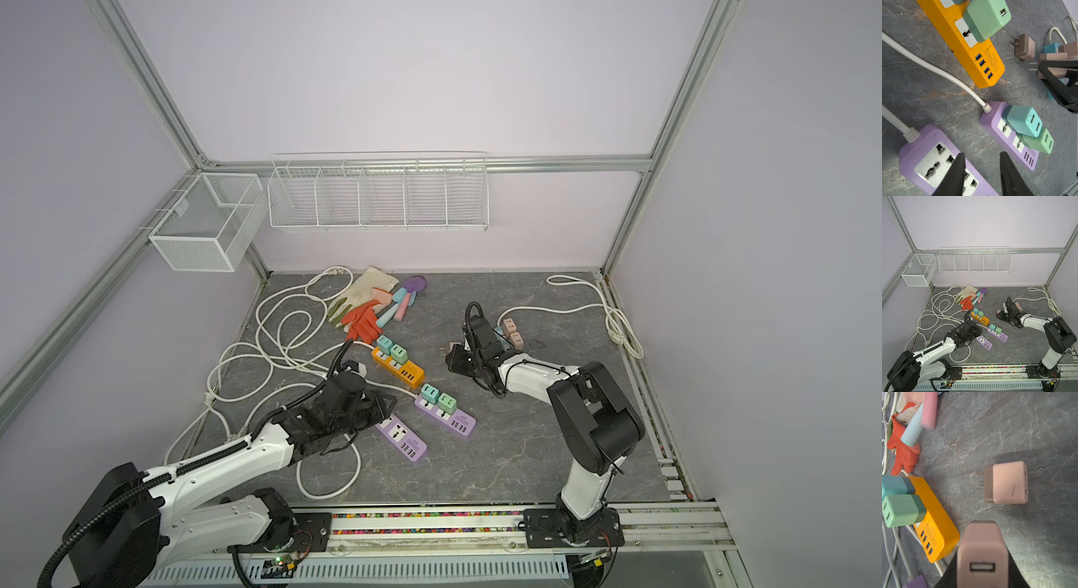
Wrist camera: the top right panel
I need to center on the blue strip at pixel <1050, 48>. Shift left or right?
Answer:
Right
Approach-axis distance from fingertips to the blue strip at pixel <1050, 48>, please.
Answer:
0.291 metres
